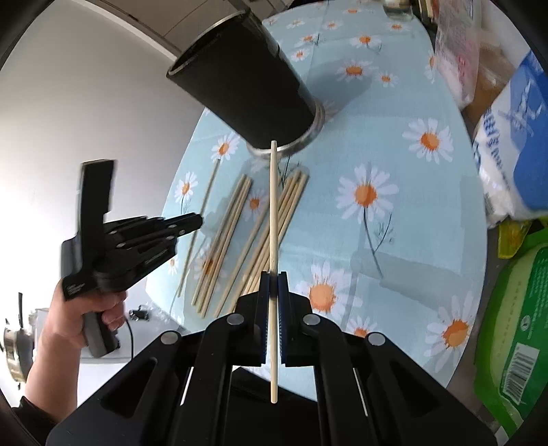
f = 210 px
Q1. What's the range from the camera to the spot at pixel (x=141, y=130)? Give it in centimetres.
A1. It's 112.2 centimetres away.

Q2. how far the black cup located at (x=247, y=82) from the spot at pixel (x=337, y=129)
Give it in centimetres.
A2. Looks like 12.2 centimetres.

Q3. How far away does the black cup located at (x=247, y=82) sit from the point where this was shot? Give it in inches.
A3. I'd say 6.0 inches.

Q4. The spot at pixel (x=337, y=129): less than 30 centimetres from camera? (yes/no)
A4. yes

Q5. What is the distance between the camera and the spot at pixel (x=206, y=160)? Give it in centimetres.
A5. I'd say 33.4 centimetres.

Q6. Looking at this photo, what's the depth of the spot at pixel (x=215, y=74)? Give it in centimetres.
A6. Estimated at 13.7 centimetres.

